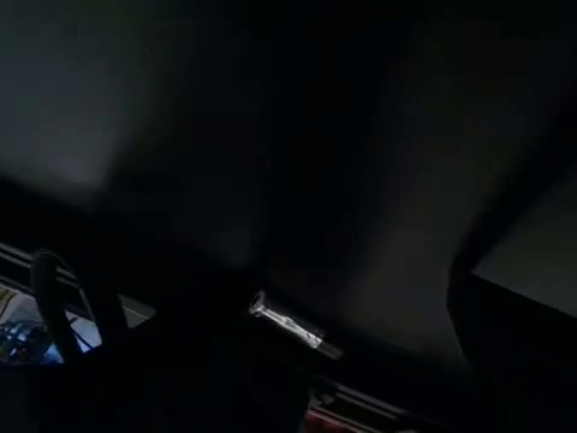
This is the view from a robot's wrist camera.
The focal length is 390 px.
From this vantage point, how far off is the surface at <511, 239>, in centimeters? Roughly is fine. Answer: 9 centimeters.
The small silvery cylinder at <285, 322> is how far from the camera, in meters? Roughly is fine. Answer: 0.16 meters.
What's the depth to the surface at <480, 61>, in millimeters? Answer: 65 millimeters.
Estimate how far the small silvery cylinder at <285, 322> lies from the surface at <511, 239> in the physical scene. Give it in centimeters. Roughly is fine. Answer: 9 centimeters.
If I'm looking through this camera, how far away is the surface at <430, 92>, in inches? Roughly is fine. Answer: 3 inches.
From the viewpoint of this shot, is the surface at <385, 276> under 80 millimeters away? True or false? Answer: False.
